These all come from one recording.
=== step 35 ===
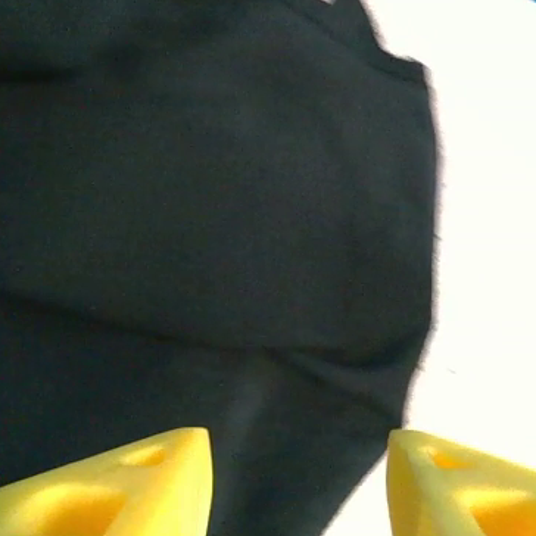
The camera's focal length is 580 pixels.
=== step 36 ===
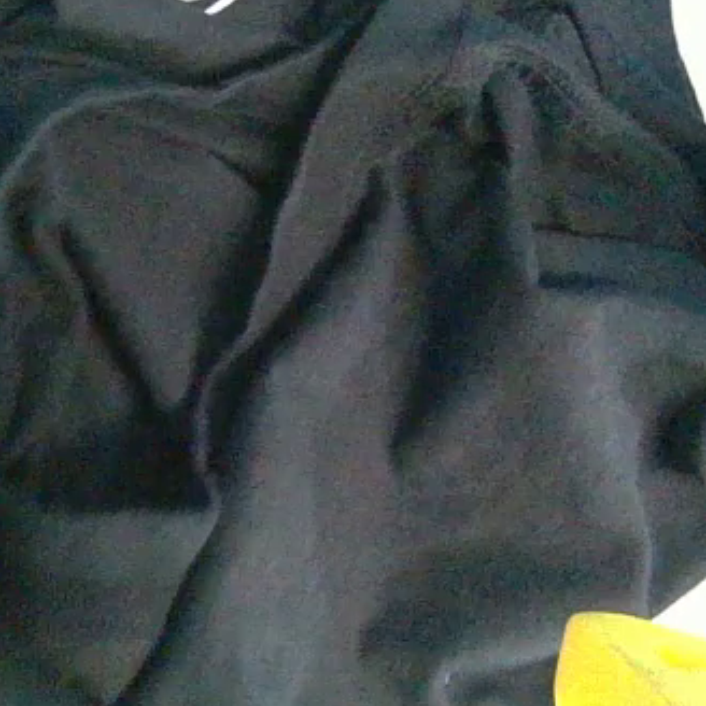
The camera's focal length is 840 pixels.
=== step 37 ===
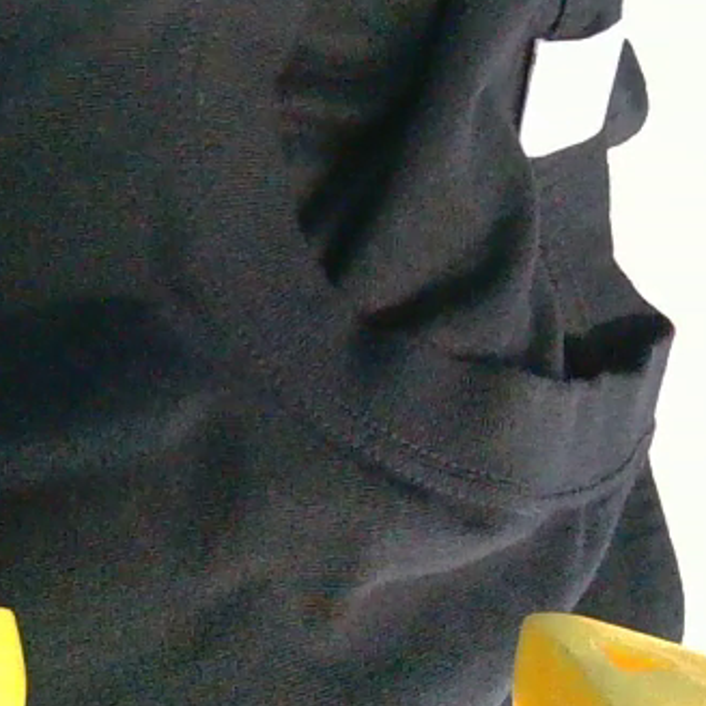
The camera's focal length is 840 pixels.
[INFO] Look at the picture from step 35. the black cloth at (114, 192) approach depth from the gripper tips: 15.8 centimetres.
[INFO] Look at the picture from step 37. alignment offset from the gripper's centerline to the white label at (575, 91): Right by 8.4 centimetres and up by 3.1 centimetres.
